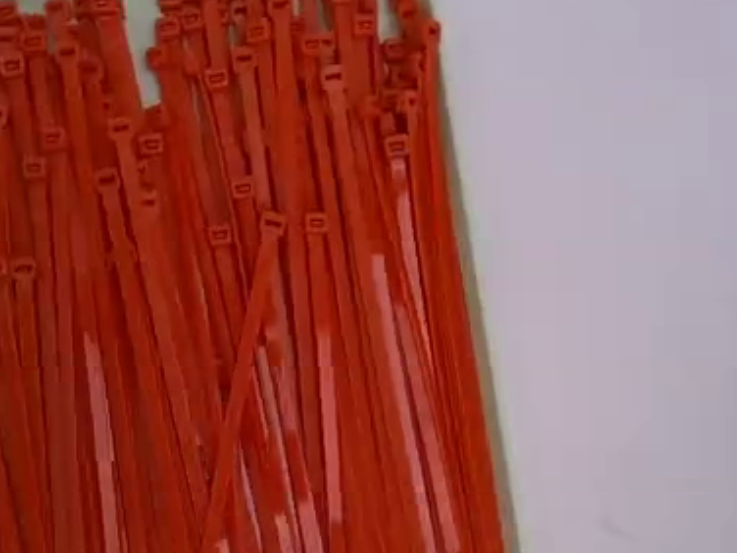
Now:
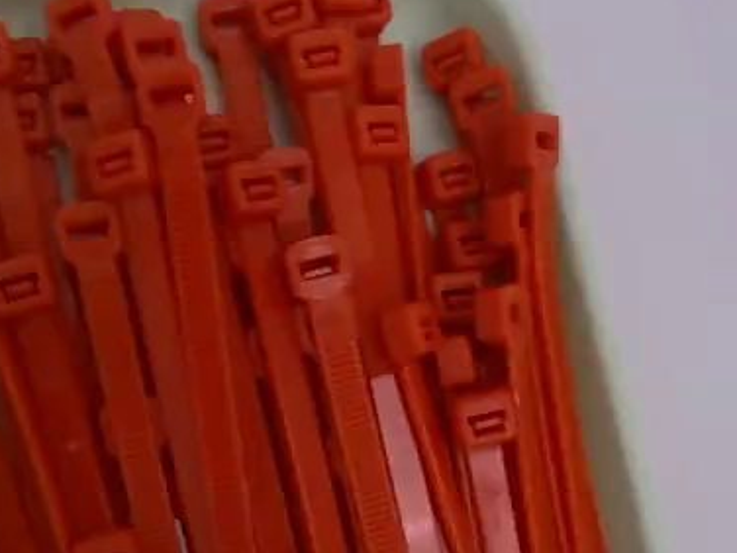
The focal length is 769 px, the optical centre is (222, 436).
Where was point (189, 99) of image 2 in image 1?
[287, 6]
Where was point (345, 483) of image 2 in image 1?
[338, 168]
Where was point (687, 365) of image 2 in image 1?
[502, 144]
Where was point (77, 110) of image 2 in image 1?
[241, 10]
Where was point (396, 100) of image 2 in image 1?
[372, 12]
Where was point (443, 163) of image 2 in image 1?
[392, 42]
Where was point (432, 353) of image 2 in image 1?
[377, 116]
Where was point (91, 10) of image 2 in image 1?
out of view
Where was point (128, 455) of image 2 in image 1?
[253, 148]
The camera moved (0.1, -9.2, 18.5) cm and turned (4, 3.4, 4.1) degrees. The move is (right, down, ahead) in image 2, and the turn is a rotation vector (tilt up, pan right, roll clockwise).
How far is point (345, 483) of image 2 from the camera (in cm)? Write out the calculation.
In image 1: (338, 168)
Lens distortion: small
Corrected for the turn = (338, 168) rotated by (-4, -3.4, -4.1) degrees = (273, 223)
Parallax in y = 223 − 483 = -260 px
Pixels from centre = 223 − 436 = -213 px
Depth = (focal length × move down − pixels from centre × move ahead) / parallax = (769 × (-9.2) − (-213) × 18.5) / (-260) = (-7074.8 − (-3940.5)) / (-260) = -3134.3 / (-260) = 12.1 cm
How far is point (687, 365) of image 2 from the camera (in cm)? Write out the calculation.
In image 1: (502, 144)
Lens distortion: small
Corrected for the turn = (502, 144) rotated by (-4, -3.4, -4.1) degrees = (427, 192)
Parallax in x = 427 − 687 = -260 px
Pixels from centre = 427 − 222 = 205 px
Depth = (focal length × move right − pixels from centre × move ahead) / parallax = (769 × 0.1 − 205 × 18.5) / (-260) = (76.9 − 3792.5) / (-260) = -3715.6 / (-260) = 14.3 cm
